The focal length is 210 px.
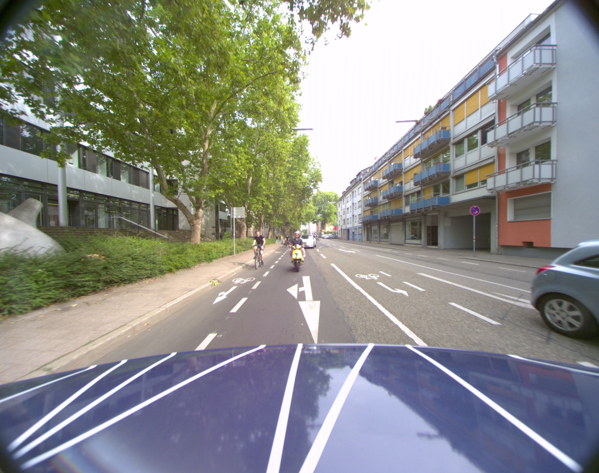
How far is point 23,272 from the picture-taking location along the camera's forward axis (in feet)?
12.5

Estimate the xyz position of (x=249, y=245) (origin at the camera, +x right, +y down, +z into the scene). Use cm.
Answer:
(-484, 63, 1988)

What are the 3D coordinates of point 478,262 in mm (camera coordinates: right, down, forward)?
(9408, 1266, 11145)

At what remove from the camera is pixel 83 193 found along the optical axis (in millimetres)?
17735

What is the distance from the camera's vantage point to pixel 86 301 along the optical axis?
16.1ft

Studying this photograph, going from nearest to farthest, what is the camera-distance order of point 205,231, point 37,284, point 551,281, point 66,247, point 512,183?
point 551,281 < point 37,284 < point 66,247 < point 512,183 < point 205,231

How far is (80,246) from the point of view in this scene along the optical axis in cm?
631

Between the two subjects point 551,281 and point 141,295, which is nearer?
point 551,281

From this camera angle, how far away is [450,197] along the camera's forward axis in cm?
1743

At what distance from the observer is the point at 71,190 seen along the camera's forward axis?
16.6 metres

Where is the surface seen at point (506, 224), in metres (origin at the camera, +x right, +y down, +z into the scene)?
(12.38, -0.89, 12.63)

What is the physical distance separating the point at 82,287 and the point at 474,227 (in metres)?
24.9

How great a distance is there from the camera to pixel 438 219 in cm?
2144

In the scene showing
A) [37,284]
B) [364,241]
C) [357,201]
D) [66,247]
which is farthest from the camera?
[357,201]

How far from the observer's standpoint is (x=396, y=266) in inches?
392

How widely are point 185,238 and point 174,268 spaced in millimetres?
15774

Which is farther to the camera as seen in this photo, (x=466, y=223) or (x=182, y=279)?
(x=466, y=223)

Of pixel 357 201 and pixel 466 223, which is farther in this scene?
pixel 357 201

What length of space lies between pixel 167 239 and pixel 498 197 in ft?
82.6

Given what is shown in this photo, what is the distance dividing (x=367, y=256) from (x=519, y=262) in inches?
294

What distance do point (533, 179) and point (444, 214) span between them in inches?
338

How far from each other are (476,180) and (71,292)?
21.1 metres

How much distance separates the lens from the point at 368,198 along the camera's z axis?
3863cm
